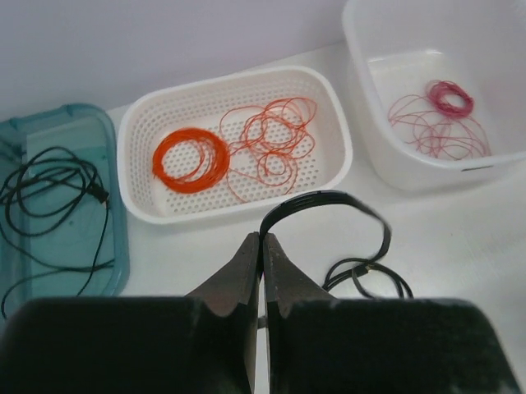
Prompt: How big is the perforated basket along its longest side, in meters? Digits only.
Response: 0.359

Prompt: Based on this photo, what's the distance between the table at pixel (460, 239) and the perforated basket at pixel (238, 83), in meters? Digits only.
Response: 0.447

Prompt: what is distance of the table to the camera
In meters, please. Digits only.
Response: 0.508

